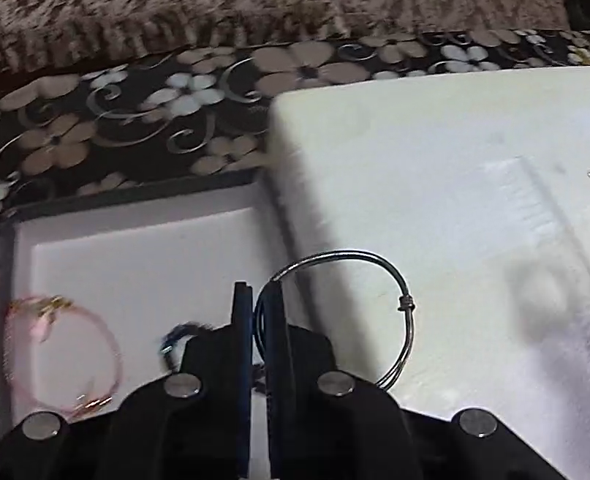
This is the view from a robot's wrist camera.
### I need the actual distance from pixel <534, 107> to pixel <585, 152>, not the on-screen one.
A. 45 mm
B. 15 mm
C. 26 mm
A.

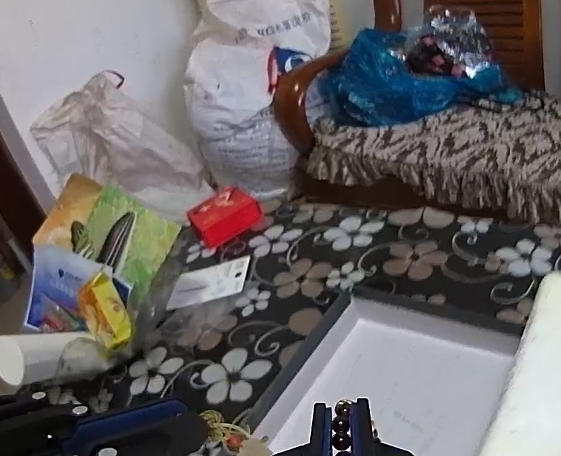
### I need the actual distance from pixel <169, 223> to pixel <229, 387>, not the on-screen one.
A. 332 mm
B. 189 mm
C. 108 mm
B.

